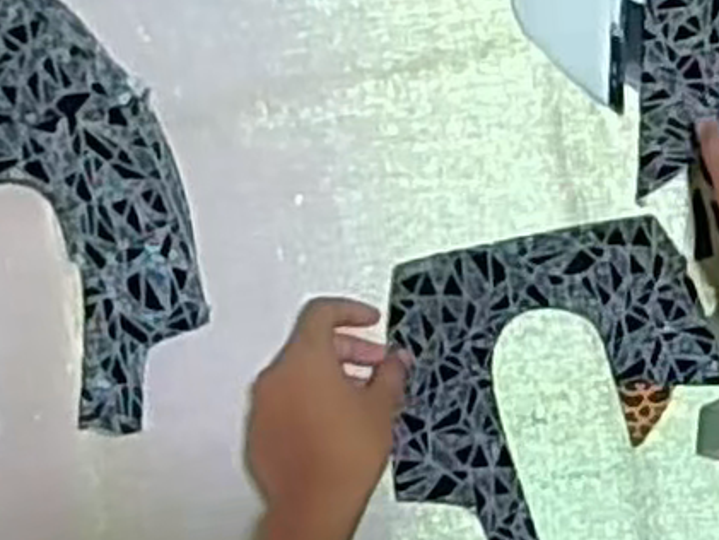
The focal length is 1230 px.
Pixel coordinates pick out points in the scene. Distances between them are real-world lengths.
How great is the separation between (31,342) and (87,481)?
0.081 metres

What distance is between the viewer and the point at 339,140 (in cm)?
69.9

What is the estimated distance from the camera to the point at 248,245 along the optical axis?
27.41 inches

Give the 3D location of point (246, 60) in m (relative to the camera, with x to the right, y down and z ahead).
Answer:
(-0.061, -0.115, 0.710)

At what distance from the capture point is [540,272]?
0.669m

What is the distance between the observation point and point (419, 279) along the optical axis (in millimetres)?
674

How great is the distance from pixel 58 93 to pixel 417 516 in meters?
0.294

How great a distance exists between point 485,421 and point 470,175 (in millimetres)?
138

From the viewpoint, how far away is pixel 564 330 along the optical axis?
669 millimetres

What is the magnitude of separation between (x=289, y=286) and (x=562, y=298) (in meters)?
0.151

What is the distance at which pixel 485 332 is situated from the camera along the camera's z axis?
0.674 metres

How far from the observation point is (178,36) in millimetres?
719

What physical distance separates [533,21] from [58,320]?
30.8 centimetres

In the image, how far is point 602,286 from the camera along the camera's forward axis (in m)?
0.668

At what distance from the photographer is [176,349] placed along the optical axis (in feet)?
2.271

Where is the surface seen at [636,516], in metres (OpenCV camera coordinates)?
(0.152, 0.136, 0.657)

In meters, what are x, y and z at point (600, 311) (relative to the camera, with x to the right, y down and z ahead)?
(0.132, 0.023, 0.667)

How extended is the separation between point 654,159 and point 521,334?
122 mm
